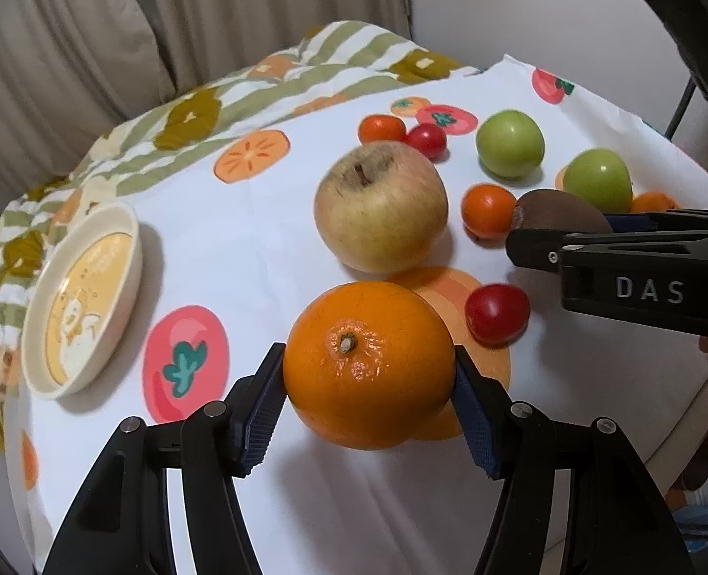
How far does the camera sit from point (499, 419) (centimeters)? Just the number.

7.0

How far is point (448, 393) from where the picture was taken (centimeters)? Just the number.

9.6

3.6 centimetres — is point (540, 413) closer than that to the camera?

no

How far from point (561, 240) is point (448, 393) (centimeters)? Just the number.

7.5

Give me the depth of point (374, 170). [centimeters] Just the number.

14.1

